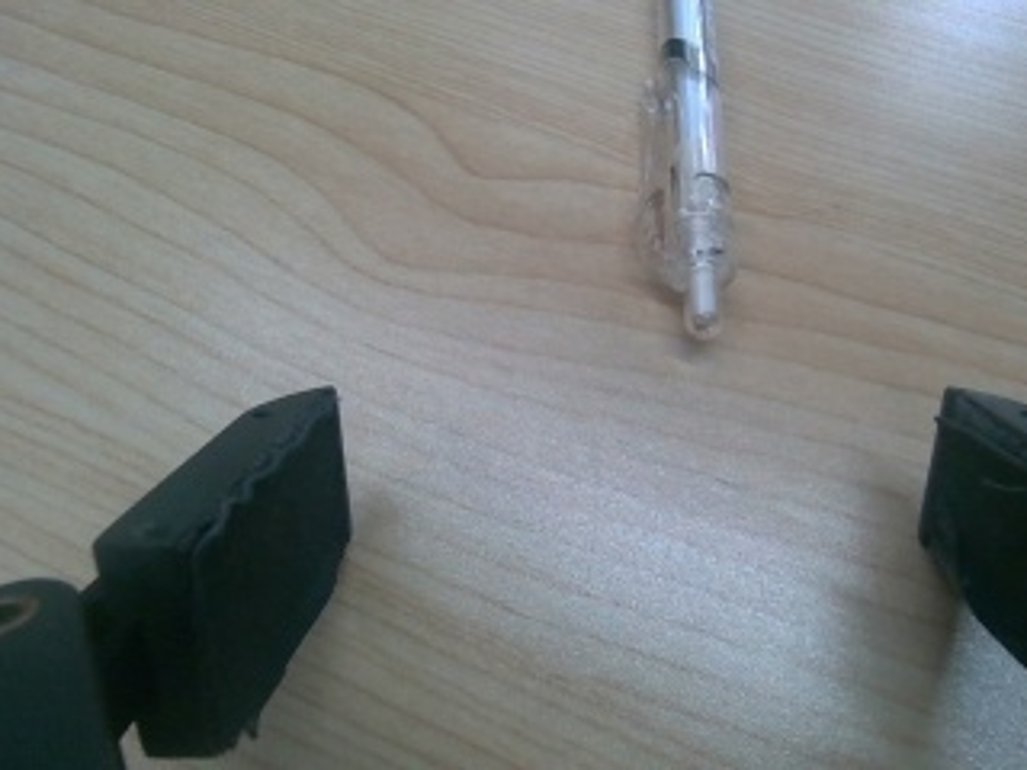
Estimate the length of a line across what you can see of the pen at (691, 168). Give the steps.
True size ~ 1.6 cm
Edge pixels: (643, 173), (723, 166)
Size in pixels = sqrt((723 - 643)**2 + (173 - 166)**2) = 80 px
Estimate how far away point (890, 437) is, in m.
0.11
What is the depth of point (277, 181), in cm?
13.4
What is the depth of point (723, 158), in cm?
13.3
